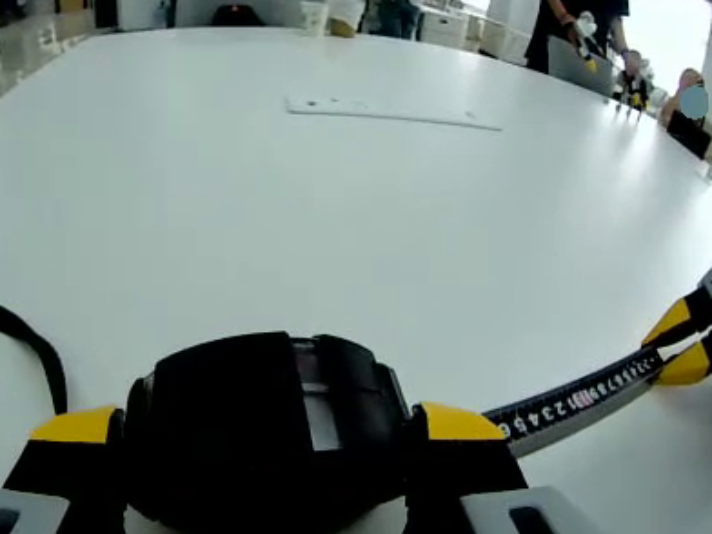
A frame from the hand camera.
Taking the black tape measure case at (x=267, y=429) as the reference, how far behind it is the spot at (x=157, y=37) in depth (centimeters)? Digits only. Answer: 62.0
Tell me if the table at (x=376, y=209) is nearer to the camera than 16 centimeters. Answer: No
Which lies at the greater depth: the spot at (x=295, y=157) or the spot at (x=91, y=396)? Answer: spot at (x=295, y=157)
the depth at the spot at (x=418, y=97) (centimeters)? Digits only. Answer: 55.7
